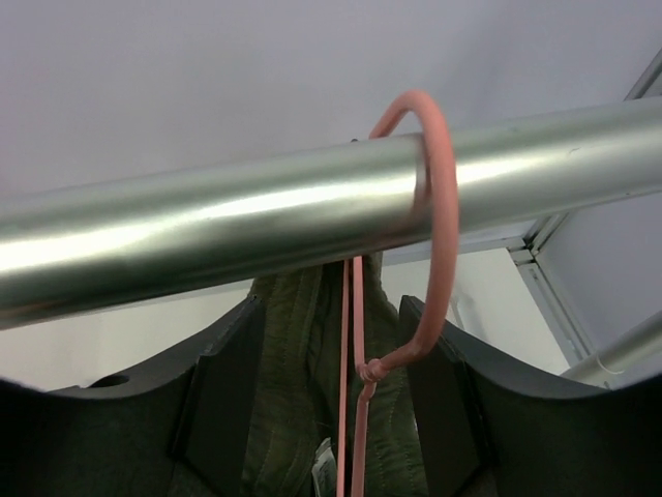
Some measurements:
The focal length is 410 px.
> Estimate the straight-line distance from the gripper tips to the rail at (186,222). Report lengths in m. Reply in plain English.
My estimate: 0.097 metres.
